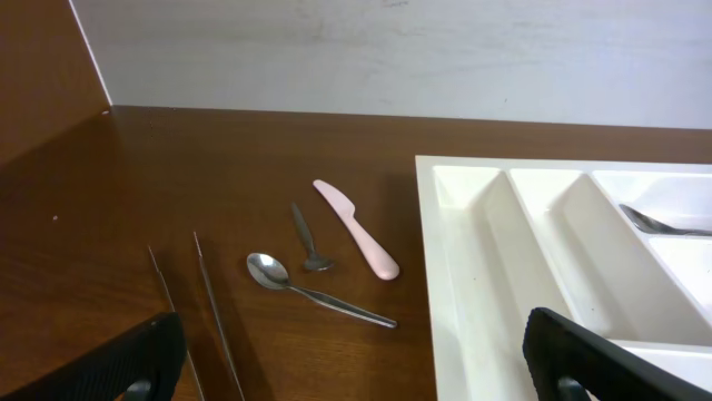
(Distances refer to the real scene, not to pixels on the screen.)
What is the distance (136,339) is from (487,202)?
36.4 cm

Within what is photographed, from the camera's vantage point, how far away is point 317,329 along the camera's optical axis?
0.919 feet

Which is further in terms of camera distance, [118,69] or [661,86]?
[118,69]

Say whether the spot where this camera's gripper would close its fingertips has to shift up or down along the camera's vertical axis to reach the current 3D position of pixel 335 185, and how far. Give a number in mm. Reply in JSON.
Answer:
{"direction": "up", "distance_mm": 53}

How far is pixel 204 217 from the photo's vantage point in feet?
1.30

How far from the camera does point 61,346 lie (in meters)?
0.27

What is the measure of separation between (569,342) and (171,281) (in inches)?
12.83

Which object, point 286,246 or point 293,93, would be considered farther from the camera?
point 293,93

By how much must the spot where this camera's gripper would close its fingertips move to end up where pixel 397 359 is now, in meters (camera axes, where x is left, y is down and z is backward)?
(-0.030, 0.080, -0.164)

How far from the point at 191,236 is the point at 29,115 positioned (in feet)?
1.29

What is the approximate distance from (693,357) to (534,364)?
197 millimetres

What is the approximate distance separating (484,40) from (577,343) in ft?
1.77

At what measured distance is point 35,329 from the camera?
28.3cm

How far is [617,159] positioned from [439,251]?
362mm

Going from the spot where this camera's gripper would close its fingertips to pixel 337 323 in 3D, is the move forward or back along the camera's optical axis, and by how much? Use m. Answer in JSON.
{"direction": "forward", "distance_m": 0.189}

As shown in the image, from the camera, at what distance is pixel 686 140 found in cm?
52.1

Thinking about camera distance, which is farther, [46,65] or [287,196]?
[46,65]

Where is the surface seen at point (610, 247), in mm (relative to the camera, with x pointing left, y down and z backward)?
(-225, 41, -319)

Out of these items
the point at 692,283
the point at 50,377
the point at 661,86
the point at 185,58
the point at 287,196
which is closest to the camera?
the point at 50,377

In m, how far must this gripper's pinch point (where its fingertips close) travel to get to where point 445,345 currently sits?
0.14

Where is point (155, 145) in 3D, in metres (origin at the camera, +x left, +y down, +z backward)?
(0.302, -0.084, -0.535)

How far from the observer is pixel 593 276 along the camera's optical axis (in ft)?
1.06

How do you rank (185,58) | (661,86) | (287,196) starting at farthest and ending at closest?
(185,58) → (661,86) → (287,196)

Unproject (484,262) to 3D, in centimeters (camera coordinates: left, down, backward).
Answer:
(-11.9, 5.7, -34.0)

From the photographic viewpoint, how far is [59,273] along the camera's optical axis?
1.085 feet

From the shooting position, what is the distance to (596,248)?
0.33m

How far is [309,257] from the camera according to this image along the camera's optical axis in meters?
0.34
